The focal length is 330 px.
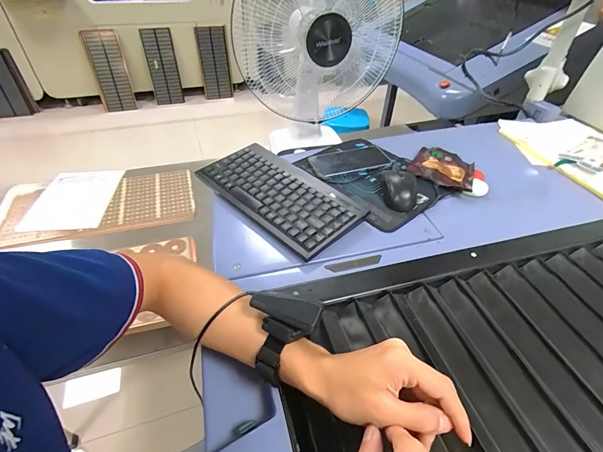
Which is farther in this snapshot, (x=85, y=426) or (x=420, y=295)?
(x=85, y=426)

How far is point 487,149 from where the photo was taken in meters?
0.729

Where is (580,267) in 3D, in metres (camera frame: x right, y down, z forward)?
(0.420, 0.062, 0.491)

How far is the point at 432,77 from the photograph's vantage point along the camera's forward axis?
5.454ft

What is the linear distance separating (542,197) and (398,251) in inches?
13.00

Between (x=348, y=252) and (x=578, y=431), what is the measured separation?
31.5 cm

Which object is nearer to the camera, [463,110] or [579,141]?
[579,141]

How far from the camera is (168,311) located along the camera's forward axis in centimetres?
36.2

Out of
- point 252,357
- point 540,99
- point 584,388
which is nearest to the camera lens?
point 252,357

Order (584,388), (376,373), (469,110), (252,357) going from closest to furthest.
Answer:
(376,373) < (252,357) < (584,388) < (469,110)

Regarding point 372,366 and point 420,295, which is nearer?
point 372,366

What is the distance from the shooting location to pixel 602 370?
38.2 cm

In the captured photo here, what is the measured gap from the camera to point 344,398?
0.279 metres

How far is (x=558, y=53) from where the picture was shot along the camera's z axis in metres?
0.809

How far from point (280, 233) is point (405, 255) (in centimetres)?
19.1

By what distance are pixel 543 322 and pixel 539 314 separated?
0.012 meters

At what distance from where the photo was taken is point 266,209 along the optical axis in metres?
0.525

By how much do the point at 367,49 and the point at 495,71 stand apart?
676 millimetres

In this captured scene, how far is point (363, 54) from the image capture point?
0.978m

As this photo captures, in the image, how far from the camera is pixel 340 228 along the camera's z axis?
0.495 m

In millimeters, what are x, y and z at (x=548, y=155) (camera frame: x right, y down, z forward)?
(522, -149, 689)

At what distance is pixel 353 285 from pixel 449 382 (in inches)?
7.40

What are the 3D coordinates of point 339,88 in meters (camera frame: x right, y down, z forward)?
(0.123, -0.443, 1.047)
